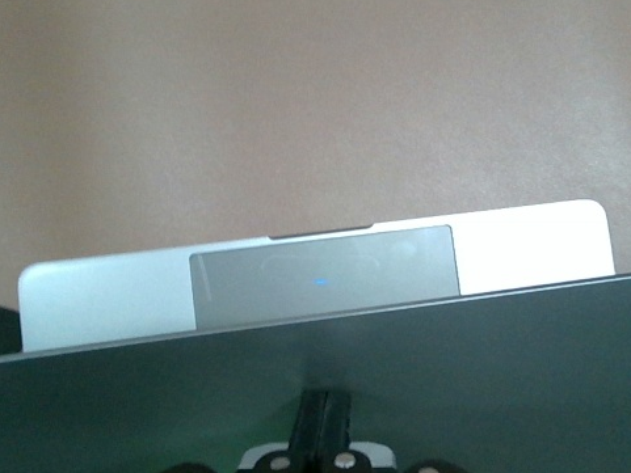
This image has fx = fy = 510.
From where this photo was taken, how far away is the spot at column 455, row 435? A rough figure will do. roughly 16 cm
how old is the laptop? can't tell that from a photo
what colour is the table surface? it's a brownish tan colour.
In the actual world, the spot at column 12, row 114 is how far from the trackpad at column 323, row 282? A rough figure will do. roughly 19 cm
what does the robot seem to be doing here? it looks like it's working at a laptop, maybe opening or closing it, but it's hard to be sure from one photo.
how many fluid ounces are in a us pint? 16 fluid ounces
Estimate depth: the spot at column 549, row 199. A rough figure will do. roughly 26 cm
